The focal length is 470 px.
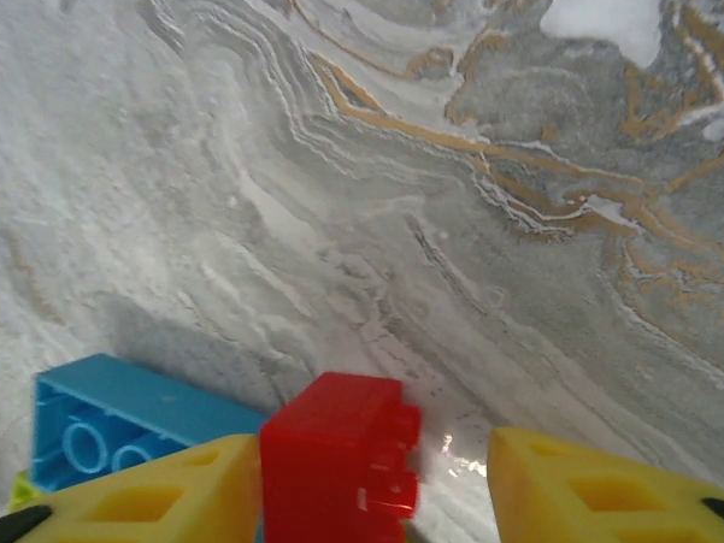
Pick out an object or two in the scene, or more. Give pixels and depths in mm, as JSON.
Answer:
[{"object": "light blue brick", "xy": [102, 425], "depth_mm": 115}, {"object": "red brick", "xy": [334, 473], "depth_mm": 83}]

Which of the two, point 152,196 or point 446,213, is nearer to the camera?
point 446,213

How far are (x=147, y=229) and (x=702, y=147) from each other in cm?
12.8

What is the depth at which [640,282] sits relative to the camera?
8.9 centimetres

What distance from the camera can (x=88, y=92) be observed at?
0.129 meters

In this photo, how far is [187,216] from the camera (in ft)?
0.402

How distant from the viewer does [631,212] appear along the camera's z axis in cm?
8.8

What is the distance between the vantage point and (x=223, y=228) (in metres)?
0.119

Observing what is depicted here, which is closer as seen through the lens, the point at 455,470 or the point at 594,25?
the point at 594,25

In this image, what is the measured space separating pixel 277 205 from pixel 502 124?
0.054 meters

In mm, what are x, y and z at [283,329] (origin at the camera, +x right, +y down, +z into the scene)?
(-19, 14, 117)

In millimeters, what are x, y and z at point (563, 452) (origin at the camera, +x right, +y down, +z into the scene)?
(34, 30, 77)

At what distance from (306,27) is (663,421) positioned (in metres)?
0.111

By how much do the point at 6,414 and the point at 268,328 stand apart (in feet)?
0.360

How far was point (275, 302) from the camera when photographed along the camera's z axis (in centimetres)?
11.7

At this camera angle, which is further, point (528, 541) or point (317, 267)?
point (317, 267)

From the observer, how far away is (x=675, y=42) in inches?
3.23

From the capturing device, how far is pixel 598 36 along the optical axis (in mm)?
86
